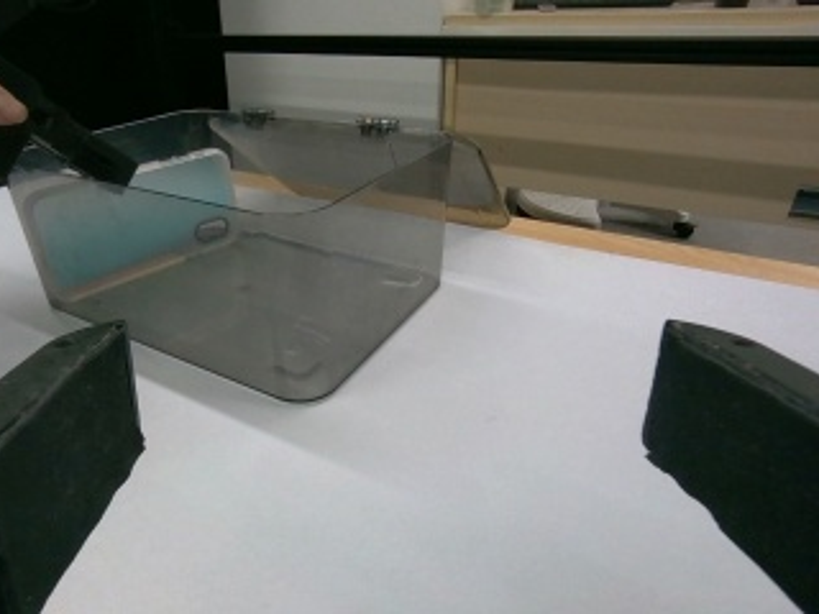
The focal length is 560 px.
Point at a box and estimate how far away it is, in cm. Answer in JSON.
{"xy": [257, 257], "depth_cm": 23.7}
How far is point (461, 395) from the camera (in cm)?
27.5
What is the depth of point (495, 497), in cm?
21.8
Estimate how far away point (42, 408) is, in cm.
6.9
